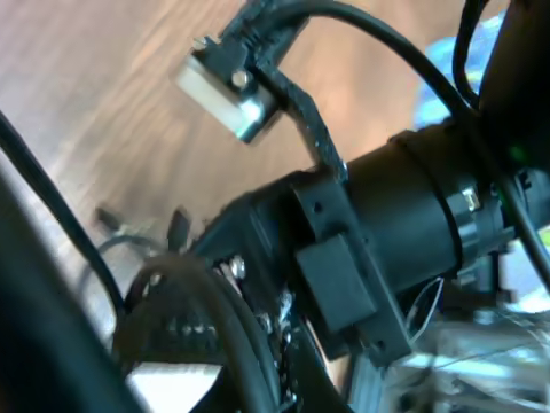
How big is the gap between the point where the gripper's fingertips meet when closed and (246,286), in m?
0.03

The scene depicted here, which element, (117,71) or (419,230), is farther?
(117,71)

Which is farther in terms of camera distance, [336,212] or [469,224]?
[469,224]

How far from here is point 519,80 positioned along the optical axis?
10.0cm

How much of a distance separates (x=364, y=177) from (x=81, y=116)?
231mm

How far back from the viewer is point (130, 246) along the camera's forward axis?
0.29 meters

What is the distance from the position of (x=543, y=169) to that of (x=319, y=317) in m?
0.09

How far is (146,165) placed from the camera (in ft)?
1.00

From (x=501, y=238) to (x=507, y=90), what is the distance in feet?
0.18

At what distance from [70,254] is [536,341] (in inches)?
57.91

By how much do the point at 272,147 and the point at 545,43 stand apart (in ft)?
1.08

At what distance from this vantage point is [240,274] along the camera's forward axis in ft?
0.40

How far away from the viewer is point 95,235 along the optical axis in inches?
10.68

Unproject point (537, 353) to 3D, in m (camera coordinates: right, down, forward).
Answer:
(0.884, 0.495, 1.227)

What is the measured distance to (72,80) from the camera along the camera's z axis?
27.5 cm

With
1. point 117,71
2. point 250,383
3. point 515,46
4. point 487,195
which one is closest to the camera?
point 250,383

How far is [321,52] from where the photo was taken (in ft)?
1.64

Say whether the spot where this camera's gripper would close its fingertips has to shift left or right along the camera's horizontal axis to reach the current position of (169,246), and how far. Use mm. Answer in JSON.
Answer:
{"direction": "left", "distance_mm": 88}

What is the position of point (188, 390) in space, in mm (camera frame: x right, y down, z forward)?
(-71, 150, 303)

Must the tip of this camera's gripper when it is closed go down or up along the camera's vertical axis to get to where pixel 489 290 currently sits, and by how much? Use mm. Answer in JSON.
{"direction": "down", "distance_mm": 47}

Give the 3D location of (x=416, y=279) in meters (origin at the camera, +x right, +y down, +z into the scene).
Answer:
(0.054, 0.028, 0.140)

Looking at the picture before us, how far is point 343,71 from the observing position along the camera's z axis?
52.9cm

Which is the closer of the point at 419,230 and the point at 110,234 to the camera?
the point at 419,230

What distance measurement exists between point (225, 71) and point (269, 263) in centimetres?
6.9

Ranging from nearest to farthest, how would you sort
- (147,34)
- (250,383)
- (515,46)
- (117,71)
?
(250,383)
(515,46)
(117,71)
(147,34)

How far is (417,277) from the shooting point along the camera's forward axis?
0.14m

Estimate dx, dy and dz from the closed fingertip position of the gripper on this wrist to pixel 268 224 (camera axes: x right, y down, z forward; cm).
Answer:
(-0.2, -2.8, 2.4)
